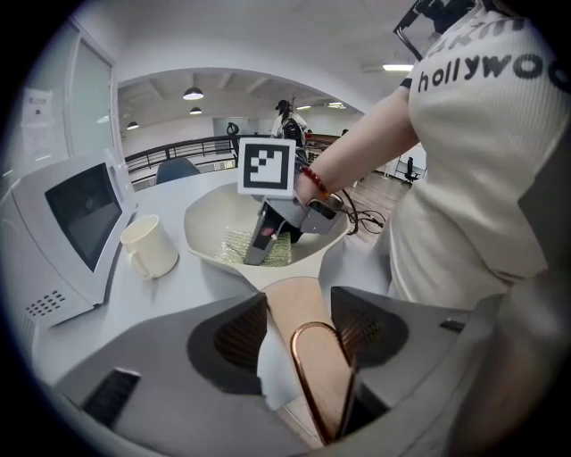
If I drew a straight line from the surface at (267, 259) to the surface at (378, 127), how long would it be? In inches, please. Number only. 10.5
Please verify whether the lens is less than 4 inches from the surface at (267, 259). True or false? false
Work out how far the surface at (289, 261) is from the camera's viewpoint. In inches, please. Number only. 8.9
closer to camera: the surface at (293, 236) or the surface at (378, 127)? surface at (378, 127)
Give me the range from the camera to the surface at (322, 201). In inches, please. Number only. 8.0
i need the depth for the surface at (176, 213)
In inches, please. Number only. 14.1
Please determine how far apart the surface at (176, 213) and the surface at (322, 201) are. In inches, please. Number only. 18.1
